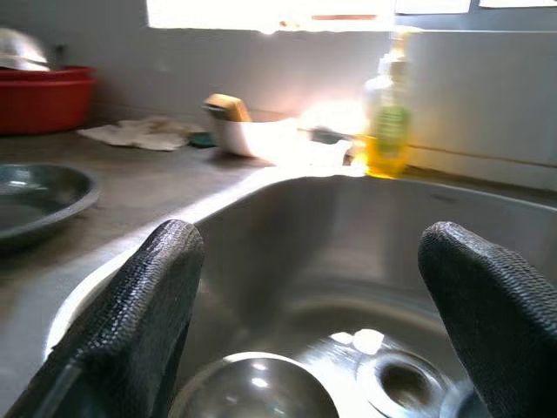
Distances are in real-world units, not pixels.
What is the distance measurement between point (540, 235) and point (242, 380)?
368 millimetres

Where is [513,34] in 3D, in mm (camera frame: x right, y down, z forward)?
(278, -204, 425)

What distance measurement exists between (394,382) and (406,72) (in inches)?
15.02

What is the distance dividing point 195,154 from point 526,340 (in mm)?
529

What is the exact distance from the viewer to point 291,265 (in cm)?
49.3

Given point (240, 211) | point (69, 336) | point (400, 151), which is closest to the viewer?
point (69, 336)

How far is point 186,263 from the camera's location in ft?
0.283

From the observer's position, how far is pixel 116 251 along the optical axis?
0.867 feet

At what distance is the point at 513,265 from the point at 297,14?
2.647 ft

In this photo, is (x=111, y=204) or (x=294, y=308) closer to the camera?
(x=111, y=204)

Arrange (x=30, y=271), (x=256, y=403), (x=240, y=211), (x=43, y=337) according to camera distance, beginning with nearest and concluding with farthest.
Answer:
(x=43, y=337), (x=30, y=271), (x=256, y=403), (x=240, y=211)

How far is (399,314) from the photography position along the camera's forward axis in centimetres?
49.8

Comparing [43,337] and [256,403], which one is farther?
[256,403]

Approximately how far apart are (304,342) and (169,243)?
1.391 feet

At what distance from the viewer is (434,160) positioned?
50.8 cm

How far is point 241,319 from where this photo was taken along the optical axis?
435 mm

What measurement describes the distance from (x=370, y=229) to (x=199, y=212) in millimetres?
261

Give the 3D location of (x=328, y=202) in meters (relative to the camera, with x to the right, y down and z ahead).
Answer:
(0.066, -0.003, 0.492)

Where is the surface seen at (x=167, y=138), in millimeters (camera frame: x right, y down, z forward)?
(-197, -114, 610)

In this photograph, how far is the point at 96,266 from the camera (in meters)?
0.243

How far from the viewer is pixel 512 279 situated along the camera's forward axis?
68mm

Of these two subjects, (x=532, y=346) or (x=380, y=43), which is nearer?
(x=532, y=346)

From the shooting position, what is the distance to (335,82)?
1.786 feet
